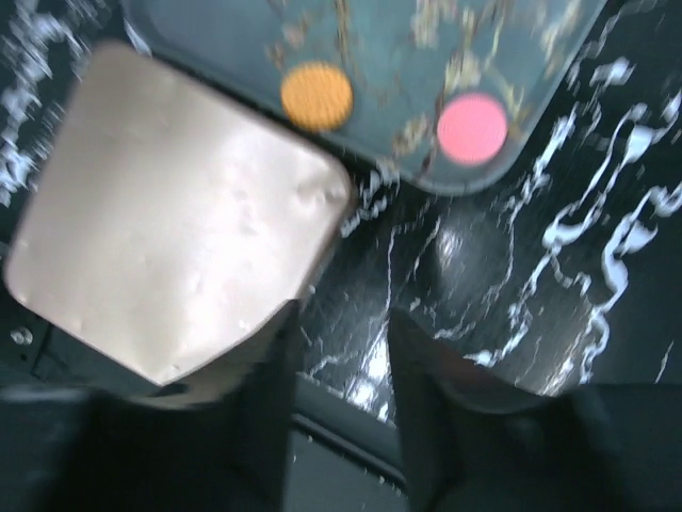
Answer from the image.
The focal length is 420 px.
Relative to where the hand is now, is the tray at (410, 53) left or right?
A. right B. left
A.
Say whether the orange cookie at (315, 90) is less than 40 centimeters from the pincer tips.
A. No B. Yes
B.
For the pink cookie at (472, 123), what's the left/right correction for the gripper?
A. 8.7 centimeters to the left B. 8.7 centimeters to the right
B.
Would moving the gripper 50 centimeters in its pointing direction leave it still before the tray at (410, 53)?
A. Yes B. No
B.
